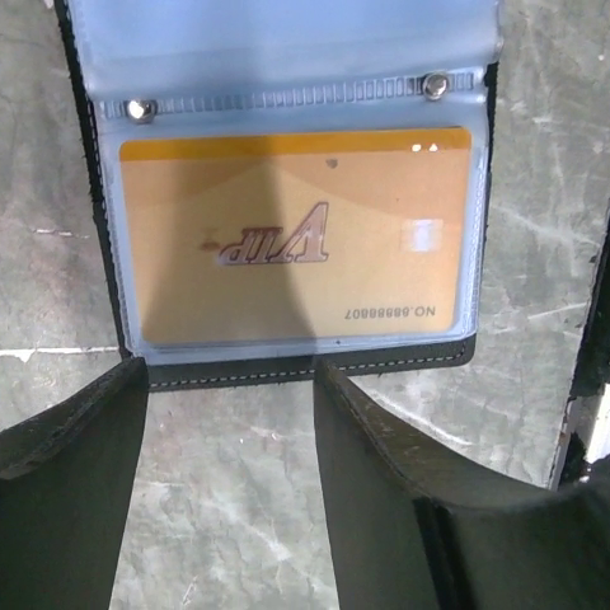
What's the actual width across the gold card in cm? 5.3cm.
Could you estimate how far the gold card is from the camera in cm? 14.0cm.
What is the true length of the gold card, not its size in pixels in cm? 8.5cm.
